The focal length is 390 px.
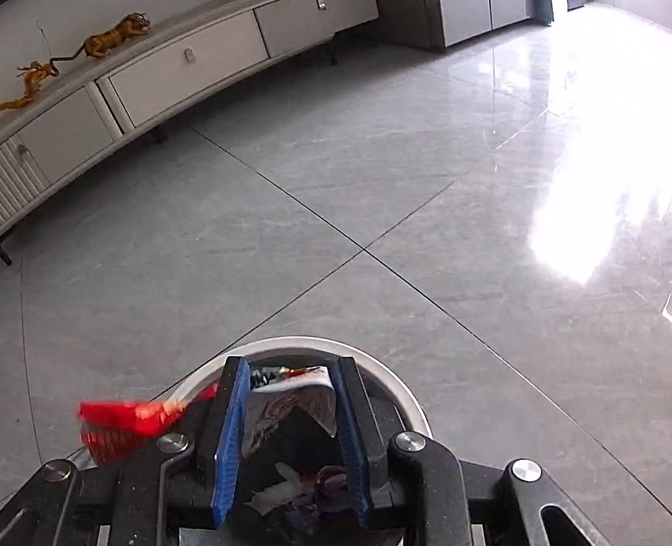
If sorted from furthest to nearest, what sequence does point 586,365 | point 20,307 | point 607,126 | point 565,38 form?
point 565,38
point 607,126
point 20,307
point 586,365

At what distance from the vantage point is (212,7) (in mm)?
1134

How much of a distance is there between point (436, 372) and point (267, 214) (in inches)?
21.51

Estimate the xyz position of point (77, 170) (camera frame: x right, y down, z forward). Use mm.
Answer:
(-855, -348, 1065)

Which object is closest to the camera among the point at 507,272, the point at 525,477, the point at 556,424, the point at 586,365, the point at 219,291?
the point at 525,477

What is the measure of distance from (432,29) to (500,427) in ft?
4.91

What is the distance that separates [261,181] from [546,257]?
0.73 metres

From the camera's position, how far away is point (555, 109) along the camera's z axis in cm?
105.6

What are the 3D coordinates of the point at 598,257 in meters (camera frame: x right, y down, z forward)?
(0.549, -0.031, 0.675)

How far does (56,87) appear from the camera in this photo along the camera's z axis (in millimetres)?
928

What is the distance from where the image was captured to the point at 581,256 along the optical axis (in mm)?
684

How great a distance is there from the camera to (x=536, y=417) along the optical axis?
0.51m

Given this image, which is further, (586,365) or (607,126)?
(607,126)

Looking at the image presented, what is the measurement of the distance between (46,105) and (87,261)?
536 millimetres

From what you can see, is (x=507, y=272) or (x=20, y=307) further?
(x=20, y=307)

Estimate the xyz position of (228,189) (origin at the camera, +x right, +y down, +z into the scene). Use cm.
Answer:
(-28.9, -23.0, 102.0)

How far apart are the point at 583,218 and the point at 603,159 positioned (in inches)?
11.56

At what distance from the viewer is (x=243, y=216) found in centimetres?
92.9

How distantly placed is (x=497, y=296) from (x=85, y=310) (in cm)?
91.4

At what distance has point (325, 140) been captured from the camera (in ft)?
3.59

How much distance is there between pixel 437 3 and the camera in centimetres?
124.0

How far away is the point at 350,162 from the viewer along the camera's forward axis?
3.280ft

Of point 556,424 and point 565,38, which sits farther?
point 565,38
